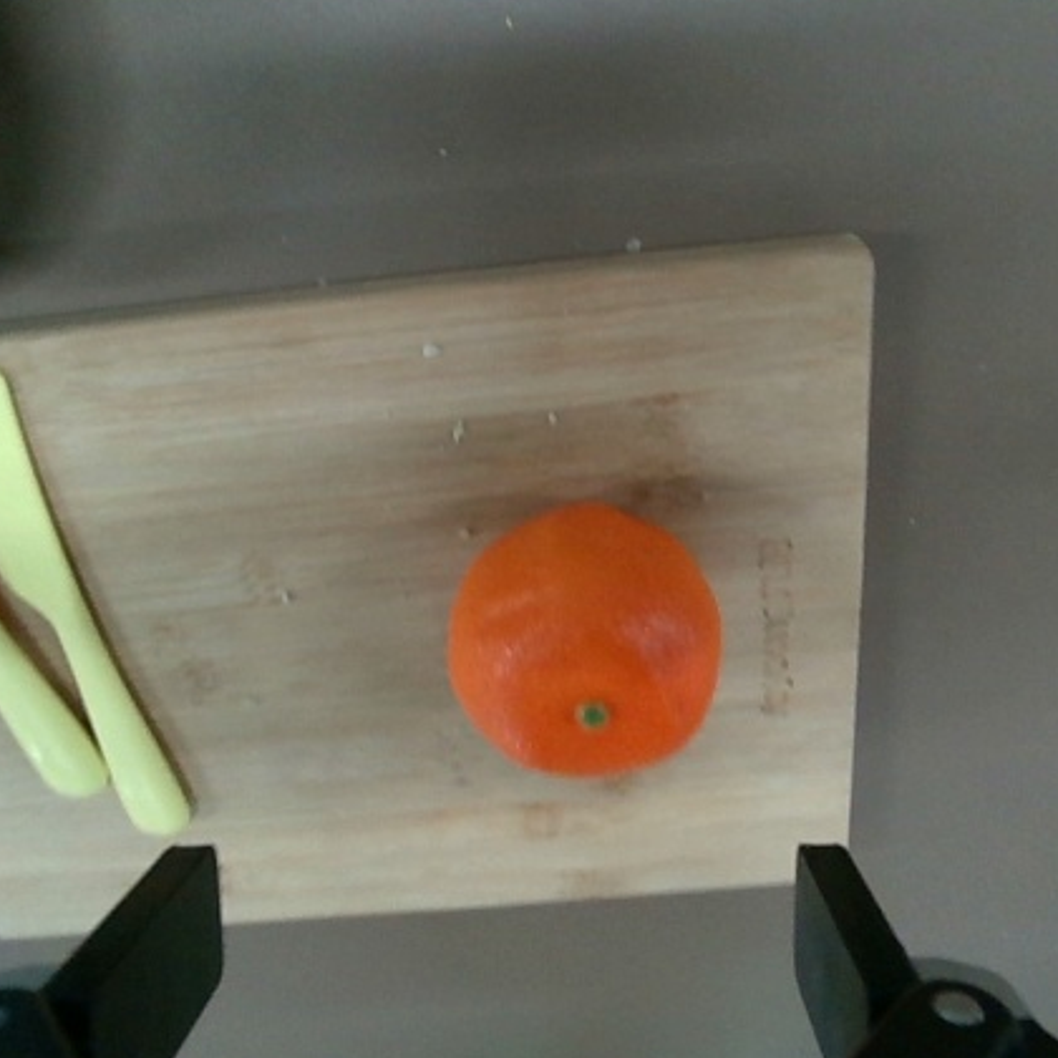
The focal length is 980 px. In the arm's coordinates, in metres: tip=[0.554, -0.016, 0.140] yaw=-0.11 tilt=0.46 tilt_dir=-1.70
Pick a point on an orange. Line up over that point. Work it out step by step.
Orange: at (588, 641)
Spot straight below the gripper: (533, 530)
Error right in the picture ≈ 0.013 m
Error up in the picture ≈ -0.013 m
Picture right, in the arm's axes = (cos(yaw), sin(yaw)) = (cos(-0.11), sin(-0.11)) = (0.994, -0.110)
Picture up, in the arm's axes = (-sin(yaw), cos(yaw)) = (0.110, 0.994)
Move = error right × picture right + error up × picture up = 0.013 × (0.994, -0.110) + (-0.013) × (0.110, 0.994) = (0.011, -0.014) m
New position = tip + move = (0.554, -0.016) + (0.011, -0.014) = (0.565, -0.030) m
Length of the move = √(0.011² + (-0.014)²) = 0.018 m
Lined up before moving (within 0.02 m)? 0.018 < 0.02, so yes
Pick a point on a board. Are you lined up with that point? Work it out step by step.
Board: at (316, 462)
Spot straight below the gripper: (533, 530)
Error right in the picture ≈ -0.061 m
Error up in the picture ≈ 0.006 m
Picture right, in the arm's axes = (cos(yaw), sin(yaw)) = (cos(-0.11), sin(-0.11)) = (0.994, -0.110)
Picture up, in the arm's axes = (-sin(yaw), cos(yaw)) = (0.110, 0.994)
Move = error right × picture right + error up × picture up = -0.061 × (0.994, -0.110) + 0.006 × (0.110, 0.994) = (-0.060, 0.013) m
New position = tip + move = (0.554, -0.016) + (-0.060, 0.013) = (0.494, -0.003) m
Length of the move = √((-0.060)² + 0.013²) = 0.061 m
Lined up (within 0.02 m)? 0.061 ≥ 0.02, so no
